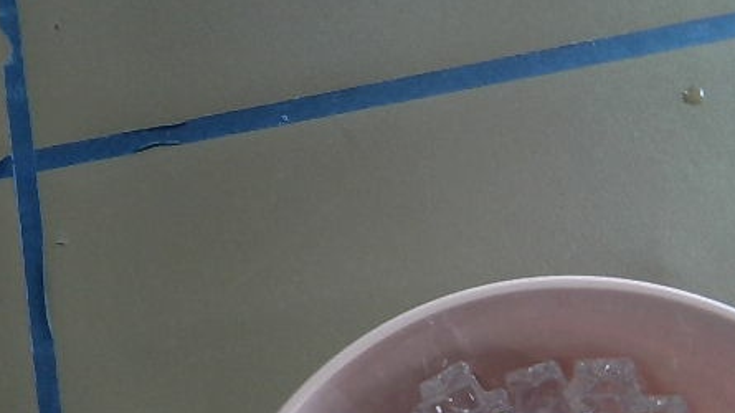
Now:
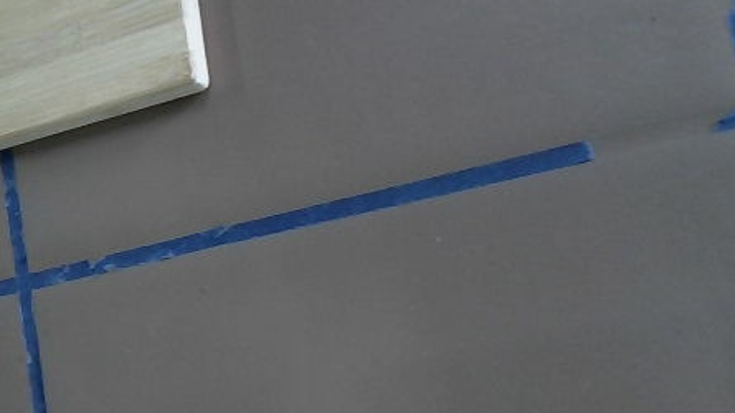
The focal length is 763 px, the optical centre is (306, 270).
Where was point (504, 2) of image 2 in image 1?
out of view
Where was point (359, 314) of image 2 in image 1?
out of view
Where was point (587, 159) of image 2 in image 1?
out of view
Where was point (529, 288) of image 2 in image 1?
out of view
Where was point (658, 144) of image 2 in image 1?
out of view
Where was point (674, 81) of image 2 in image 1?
out of view
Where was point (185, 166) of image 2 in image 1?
out of view
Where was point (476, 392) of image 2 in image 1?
out of view
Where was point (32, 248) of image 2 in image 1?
out of view
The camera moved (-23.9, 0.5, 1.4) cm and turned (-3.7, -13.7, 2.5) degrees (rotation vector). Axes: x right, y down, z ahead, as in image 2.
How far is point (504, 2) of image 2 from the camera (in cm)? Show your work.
Same point in image 1: out of view, so can't triangulate
Depth by eye: about 36.9 cm
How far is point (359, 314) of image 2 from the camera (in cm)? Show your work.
Same point in image 1: out of view, so can't triangulate
Depth by eye: about 38.5 cm
